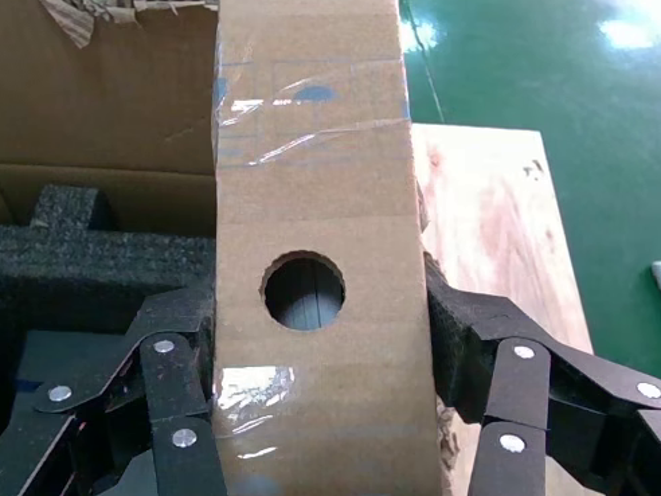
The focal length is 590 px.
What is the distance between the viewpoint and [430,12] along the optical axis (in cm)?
159.6

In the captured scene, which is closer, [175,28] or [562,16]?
[175,28]

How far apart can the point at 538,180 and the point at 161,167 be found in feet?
3.31

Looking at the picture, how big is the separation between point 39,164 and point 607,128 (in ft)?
4.72

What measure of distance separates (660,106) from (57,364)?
162.9 centimetres

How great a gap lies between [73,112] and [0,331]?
0.597ft

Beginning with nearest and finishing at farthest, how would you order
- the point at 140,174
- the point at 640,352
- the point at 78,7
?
the point at 78,7, the point at 140,174, the point at 640,352

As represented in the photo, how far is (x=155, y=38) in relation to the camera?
1.044 feet

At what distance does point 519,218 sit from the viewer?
1.20 meters

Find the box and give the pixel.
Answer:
(316, 272)

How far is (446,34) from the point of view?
1.57m

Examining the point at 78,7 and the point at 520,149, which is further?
the point at 520,149

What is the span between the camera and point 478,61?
5.071ft

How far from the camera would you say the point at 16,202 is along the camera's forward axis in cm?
42.5

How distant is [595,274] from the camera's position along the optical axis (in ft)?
4.25

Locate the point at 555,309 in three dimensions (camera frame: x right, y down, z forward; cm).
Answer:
(41.0, 11.4, 111.2)

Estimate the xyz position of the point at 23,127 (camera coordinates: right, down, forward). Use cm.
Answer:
(-20.1, -7.9, 36.8)

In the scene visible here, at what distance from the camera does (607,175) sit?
1437mm
